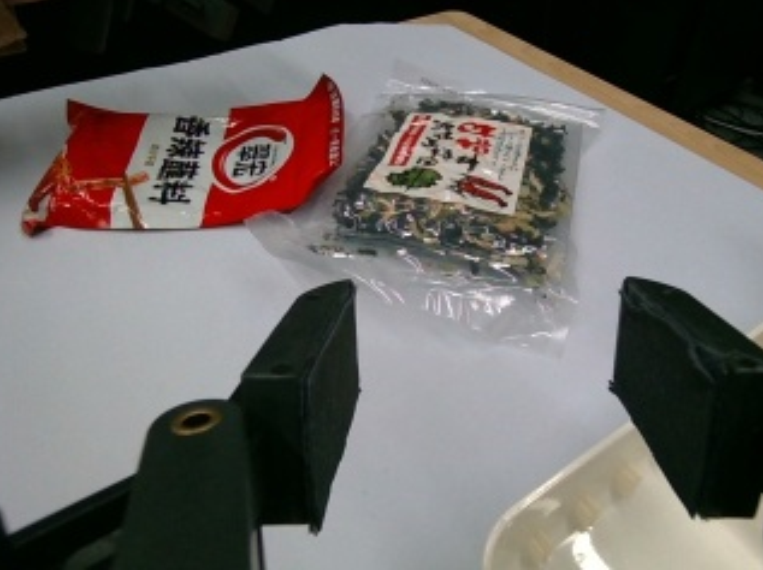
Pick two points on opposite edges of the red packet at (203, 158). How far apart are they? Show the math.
True size ≈ 20.1 cm
Edges: (46, 173), (341, 145)
Size in pixels = √((341 − 46)² + (173 − 145)²) = 296 px
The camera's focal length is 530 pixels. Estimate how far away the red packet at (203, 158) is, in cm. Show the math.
Depth = focal length × true size / size in pixels = 530 × 20.1 / 296 = 36.0 cm
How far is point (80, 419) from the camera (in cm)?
25.0
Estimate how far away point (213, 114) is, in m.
0.449
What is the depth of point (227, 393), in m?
0.262
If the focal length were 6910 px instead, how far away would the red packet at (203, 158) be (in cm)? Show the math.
Depth = focal length × true size / size in pixels = 6910 × 20.1 / 296 = 469.2 cm
